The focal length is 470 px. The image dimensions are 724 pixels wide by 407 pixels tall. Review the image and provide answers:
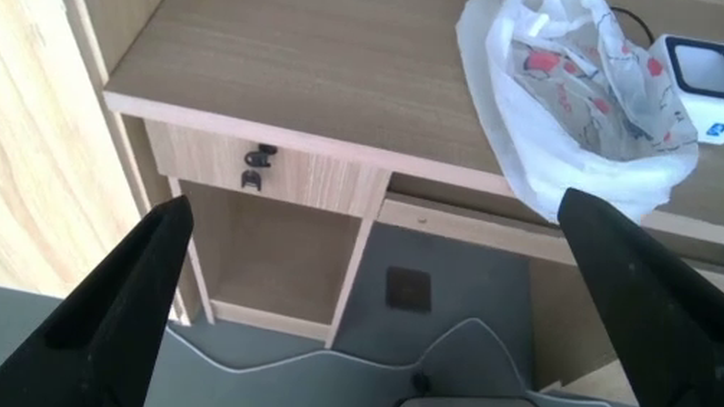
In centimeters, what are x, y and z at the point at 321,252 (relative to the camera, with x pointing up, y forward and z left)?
(-11.7, 108.0, 9.3)

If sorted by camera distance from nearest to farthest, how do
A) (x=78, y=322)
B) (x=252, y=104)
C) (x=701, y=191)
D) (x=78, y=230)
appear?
(x=78, y=322) < (x=252, y=104) < (x=701, y=191) < (x=78, y=230)

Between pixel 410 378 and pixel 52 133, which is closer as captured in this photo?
pixel 52 133

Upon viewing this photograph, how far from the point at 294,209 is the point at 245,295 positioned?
0.251 m

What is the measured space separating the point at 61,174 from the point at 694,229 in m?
0.773

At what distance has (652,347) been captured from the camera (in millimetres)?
94

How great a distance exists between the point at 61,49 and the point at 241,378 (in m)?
0.781

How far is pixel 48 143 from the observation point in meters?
0.553

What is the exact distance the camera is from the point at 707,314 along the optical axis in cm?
8.9

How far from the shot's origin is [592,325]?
0.956 metres

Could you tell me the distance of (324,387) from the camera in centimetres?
101.9

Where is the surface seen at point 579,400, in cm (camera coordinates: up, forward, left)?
(-47.1, 110.9, -51.7)

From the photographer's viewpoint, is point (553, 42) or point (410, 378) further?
point (410, 378)

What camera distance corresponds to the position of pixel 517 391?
1.101 m

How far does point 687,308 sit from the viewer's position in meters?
0.091

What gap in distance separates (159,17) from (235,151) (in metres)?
0.192

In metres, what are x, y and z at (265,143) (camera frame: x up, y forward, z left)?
(0.064, 0.500, 0.104)

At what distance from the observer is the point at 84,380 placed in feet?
0.235

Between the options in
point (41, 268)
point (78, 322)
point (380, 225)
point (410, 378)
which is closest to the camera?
point (78, 322)

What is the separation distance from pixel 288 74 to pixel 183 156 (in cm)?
16.0

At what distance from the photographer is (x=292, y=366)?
3.398 ft

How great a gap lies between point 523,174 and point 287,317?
64.6cm

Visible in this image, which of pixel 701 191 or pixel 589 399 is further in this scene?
pixel 589 399
